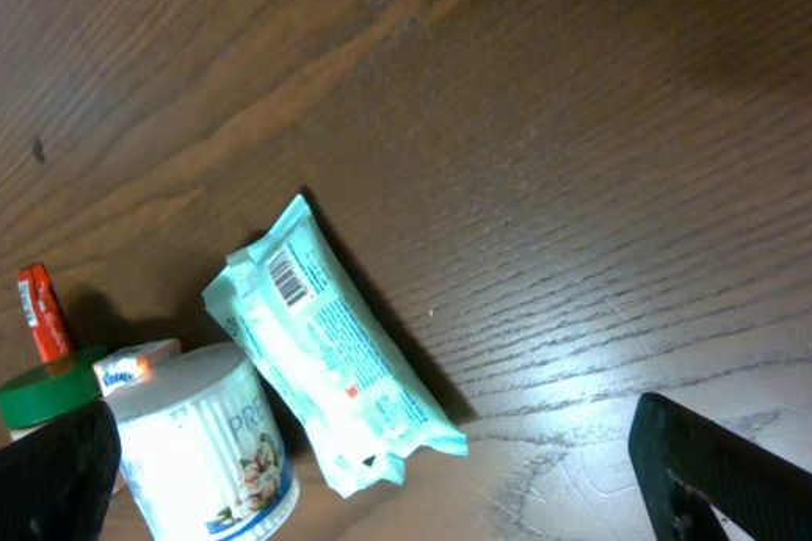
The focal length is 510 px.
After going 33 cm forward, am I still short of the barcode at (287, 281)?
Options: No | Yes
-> No
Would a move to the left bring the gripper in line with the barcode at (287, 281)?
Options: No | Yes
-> Yes
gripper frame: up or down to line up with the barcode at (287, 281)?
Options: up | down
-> down
